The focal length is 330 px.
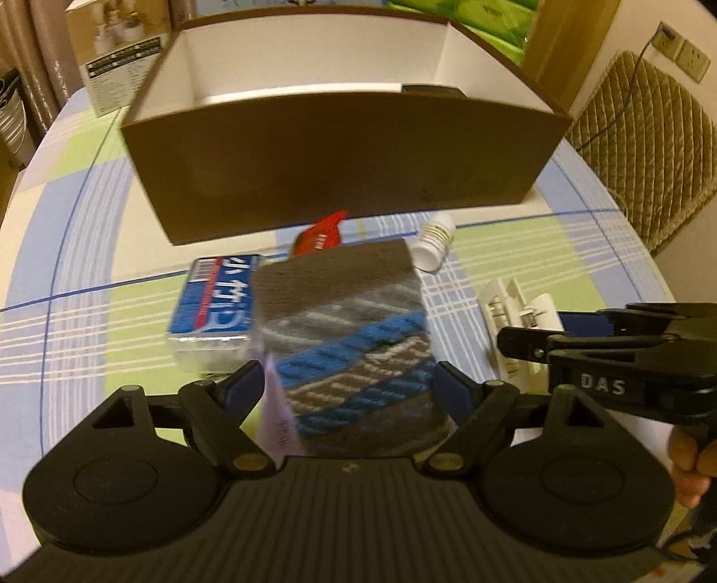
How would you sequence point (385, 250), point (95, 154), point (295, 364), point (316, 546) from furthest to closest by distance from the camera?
point (95, 154)
point (385, 250)
point (295, 364)
point (316, 546)

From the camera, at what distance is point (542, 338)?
160 mm

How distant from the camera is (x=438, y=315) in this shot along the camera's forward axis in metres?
0.24

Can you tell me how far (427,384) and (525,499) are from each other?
131 millimetres

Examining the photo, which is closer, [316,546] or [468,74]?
[316,546]

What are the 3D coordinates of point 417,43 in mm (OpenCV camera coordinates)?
(92, -323, 354)

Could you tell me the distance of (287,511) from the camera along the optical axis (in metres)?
0.05

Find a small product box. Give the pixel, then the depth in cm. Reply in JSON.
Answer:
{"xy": [119, 54], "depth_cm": 27.9}

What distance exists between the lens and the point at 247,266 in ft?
0.69

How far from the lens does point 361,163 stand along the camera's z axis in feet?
0.74

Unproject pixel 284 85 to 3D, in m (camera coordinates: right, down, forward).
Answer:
(-0.085, -0.262, 0.378)

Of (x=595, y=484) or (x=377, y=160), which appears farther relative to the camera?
(x=377, y=160)

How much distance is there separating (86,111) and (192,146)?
40.3 centimetres

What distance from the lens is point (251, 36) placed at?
0.30 metres

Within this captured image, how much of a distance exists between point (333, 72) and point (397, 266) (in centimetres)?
34.0

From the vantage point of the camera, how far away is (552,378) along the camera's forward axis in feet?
0.43

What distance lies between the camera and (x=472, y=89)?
1.116 ft
